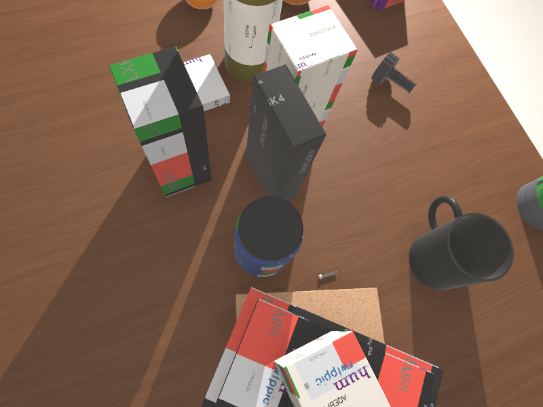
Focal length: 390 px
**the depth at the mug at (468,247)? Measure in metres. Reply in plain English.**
Looking through the camera, the mug at (468,247) is about 0.530 m away.

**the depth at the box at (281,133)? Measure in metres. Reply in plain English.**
Looking through the camera, the box at (281,133) is about 0.382 m away.

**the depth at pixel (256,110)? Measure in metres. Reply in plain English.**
Looking through the camera, pixel (256,110) is about 0.427 m away.

